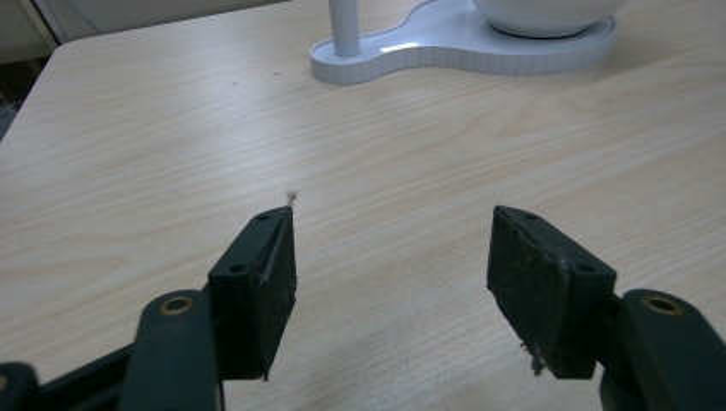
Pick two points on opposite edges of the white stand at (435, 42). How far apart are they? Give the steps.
Actual size ≈ 22.0 cm
Opposite edges: (322, 42), (612, 42)
Size in the image = 612 - 322 = 290 px
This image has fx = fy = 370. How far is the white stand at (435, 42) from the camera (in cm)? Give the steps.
Depth = focal length × actual size / size in the image = 370 × 22.0 / 290 = 28.1 cm
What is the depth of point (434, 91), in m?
0.256
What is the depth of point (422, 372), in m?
0.120
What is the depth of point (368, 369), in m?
0.121
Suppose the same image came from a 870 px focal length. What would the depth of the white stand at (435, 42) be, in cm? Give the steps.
Depth = focal length × actual size / size in the image = 870 × 22.0 / 290 = 66.0 cm
